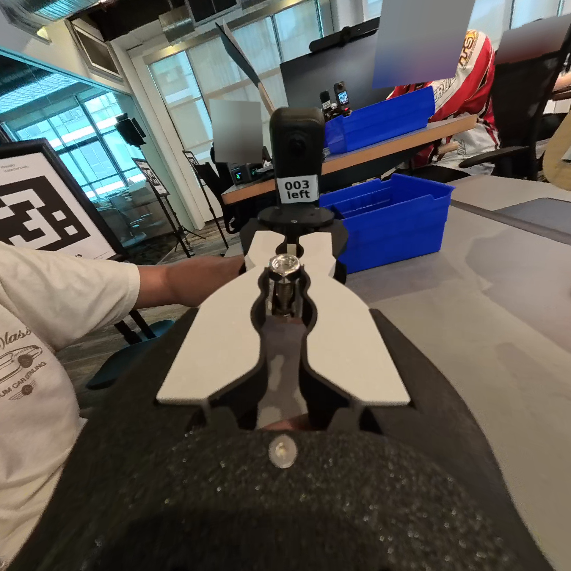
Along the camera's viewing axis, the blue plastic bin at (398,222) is 0.37 m out.
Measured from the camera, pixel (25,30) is 2.38 m away.
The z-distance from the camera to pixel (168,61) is 3.92 m.
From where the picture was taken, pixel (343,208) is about 0.55 m away.
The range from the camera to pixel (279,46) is 3.90 m.
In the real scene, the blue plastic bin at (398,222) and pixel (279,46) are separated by 5.19 m, point to point.
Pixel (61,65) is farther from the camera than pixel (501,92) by 1.63 m.
